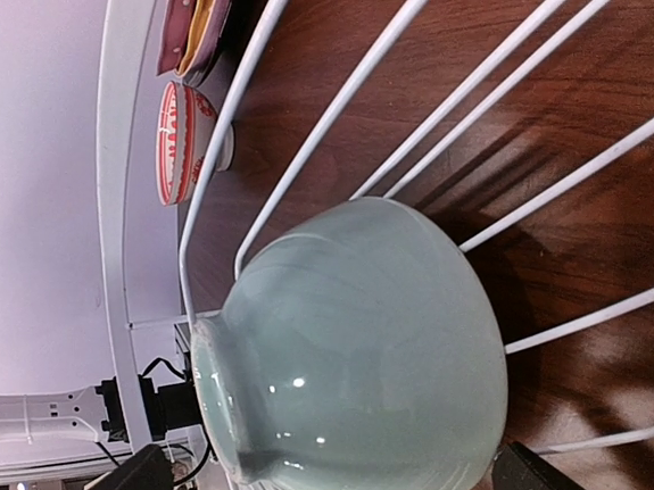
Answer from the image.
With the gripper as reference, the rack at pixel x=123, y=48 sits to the left.
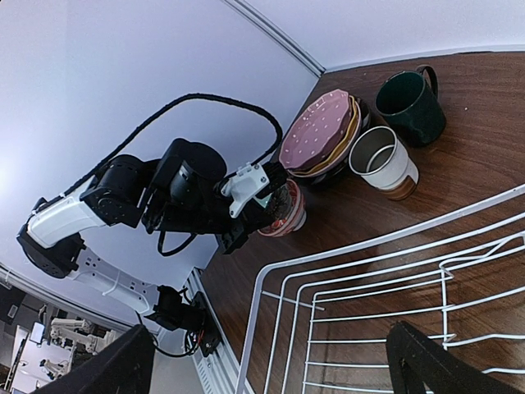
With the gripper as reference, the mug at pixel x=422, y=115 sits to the right.
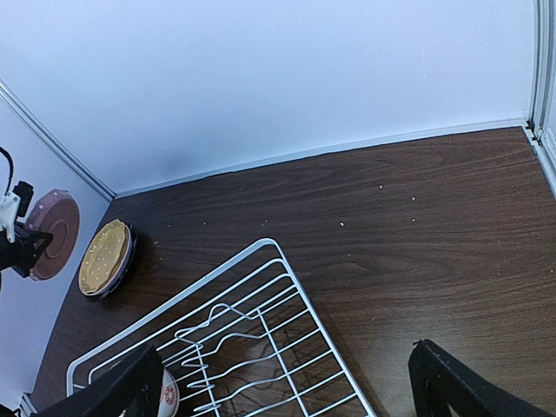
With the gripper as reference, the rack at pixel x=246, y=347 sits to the left.
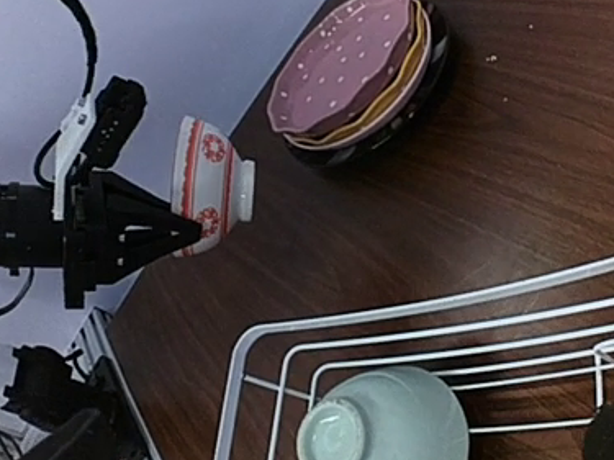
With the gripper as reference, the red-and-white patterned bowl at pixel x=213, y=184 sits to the left.
